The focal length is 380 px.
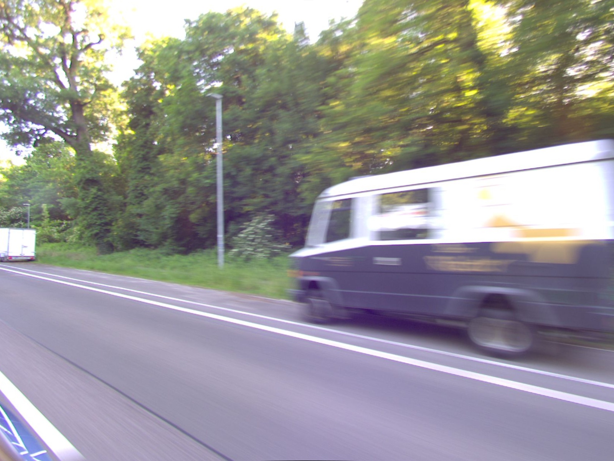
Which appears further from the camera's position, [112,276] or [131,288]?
[112,276]

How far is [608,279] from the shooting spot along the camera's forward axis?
427cm

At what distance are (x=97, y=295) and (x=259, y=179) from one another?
477 inches

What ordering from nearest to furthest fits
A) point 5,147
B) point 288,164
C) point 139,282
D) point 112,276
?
point 139,282 → point 112,276 → point 288,164 → point 5,147

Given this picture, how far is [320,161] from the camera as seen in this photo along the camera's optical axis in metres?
15.1

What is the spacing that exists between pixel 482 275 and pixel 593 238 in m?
1.30

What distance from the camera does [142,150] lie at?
31.8m

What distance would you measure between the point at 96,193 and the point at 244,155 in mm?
17490

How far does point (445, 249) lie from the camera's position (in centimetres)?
538

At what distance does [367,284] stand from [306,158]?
31.1ft

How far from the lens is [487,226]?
203 inches

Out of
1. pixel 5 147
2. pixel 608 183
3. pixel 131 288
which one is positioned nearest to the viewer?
pixel 608 183

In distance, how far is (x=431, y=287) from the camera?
18.4 ft

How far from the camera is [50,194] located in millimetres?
48652

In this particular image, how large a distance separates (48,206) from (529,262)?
56110 millimetres

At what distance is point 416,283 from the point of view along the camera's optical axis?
573cm

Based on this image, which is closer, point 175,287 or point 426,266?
point 426,266

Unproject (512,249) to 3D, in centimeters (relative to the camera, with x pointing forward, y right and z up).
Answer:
(491, 264, -23)

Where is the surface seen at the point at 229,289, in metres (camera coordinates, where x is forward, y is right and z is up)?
(12.27, -2.49, -1.83)

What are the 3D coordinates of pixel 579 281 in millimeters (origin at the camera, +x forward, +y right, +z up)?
(4422, 3169, -573)

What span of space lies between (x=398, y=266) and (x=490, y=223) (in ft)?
4.75

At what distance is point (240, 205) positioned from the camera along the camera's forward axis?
20460 millimetres

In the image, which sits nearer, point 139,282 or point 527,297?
point 527,297
